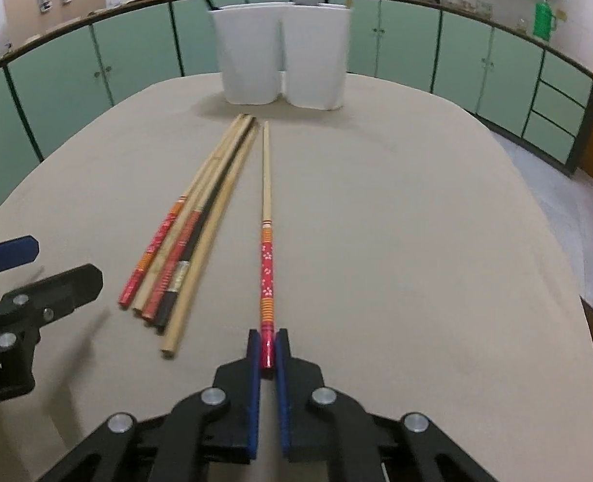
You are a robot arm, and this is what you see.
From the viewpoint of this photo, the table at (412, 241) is 17.3cm away.
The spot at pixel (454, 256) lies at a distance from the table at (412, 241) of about 2.9cm.
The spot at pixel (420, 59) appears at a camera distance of 172.9cm.
